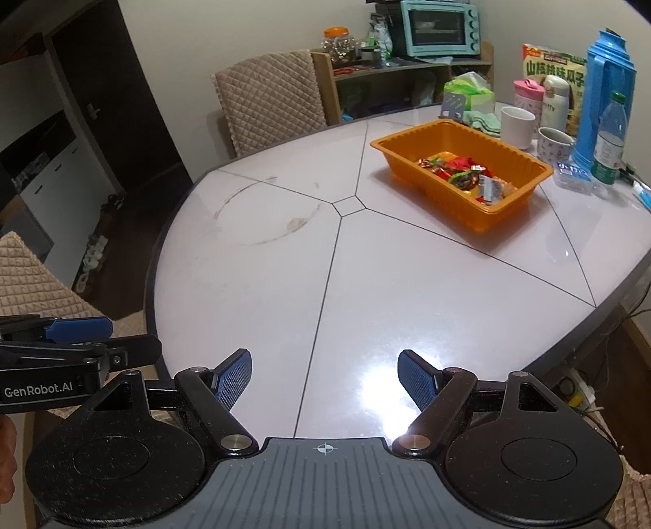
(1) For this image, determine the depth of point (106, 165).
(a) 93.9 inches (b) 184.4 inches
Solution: (a) 93.9 inches
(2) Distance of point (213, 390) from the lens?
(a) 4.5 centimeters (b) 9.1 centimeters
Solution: (b) 9.1 centimeters
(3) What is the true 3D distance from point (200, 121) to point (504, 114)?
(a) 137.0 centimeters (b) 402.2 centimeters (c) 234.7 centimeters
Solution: (a) 137.0 centimeters
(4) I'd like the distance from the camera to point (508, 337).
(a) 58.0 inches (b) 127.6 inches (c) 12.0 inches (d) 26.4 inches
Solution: (c) 12.0 inches
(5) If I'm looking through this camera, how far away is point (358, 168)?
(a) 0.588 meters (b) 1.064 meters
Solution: (a) 0.588 meters
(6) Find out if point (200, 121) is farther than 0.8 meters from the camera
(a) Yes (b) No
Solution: (a) Yes
